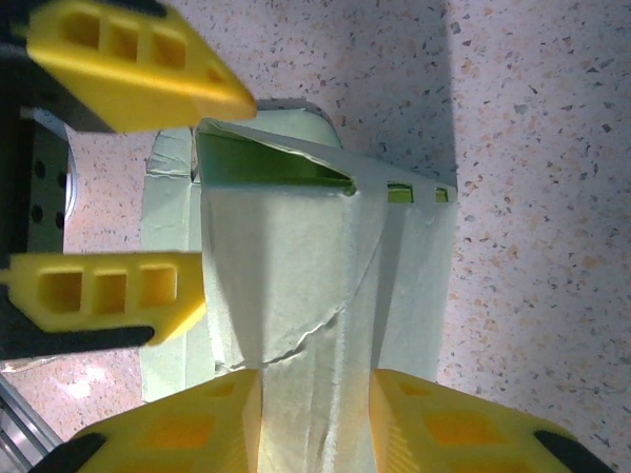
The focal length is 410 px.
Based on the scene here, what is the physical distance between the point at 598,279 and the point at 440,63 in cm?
9.8

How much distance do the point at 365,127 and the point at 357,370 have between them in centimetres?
11.9

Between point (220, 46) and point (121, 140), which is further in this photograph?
point (121, 140)

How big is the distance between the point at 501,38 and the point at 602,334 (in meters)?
0.11

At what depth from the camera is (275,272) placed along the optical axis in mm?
83

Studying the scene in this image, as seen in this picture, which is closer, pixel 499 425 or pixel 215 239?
pixel 499 425

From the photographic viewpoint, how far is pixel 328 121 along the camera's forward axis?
0.19m

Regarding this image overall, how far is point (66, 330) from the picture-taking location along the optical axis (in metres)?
0.10

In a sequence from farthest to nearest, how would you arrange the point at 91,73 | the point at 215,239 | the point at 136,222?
the point at 136,222 > the point at 91,73 > the point at 215,239

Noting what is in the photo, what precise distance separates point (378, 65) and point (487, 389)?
0.455 feet

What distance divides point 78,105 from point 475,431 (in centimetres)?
14.5

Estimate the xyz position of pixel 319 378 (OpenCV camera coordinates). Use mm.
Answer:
(1, 29, 84)

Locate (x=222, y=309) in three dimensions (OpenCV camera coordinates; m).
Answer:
(-0.021, 0.017, 0.095)

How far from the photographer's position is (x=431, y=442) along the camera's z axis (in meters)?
0.06

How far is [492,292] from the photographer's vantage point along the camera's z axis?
158 millimetres

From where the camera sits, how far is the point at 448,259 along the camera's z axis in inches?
6.22

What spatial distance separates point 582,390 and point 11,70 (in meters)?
0.21

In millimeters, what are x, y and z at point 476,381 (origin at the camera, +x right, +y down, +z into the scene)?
(64, 58, 164)

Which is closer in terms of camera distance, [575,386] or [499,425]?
[499,425]

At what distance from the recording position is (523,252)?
152 millimetres

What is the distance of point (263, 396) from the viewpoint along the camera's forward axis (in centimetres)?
9.1

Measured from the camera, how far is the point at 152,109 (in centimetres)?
13.5

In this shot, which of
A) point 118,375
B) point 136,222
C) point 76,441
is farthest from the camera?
point 118,375
